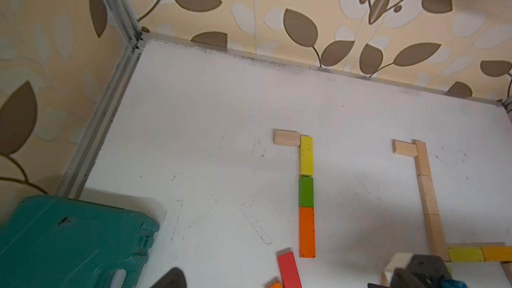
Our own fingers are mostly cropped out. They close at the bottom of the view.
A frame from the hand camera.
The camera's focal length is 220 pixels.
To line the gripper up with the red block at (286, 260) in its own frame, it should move 0.4 cm to the left and 25.3 cm down.
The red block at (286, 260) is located 33.2 cm from the end effector's fingertips.
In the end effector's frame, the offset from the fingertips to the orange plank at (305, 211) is 3.5 cm to the right, 20.2 cm down and 28.1 cm forward.
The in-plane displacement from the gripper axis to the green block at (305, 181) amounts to 3.7 cm to the right and 16.7 cm down.
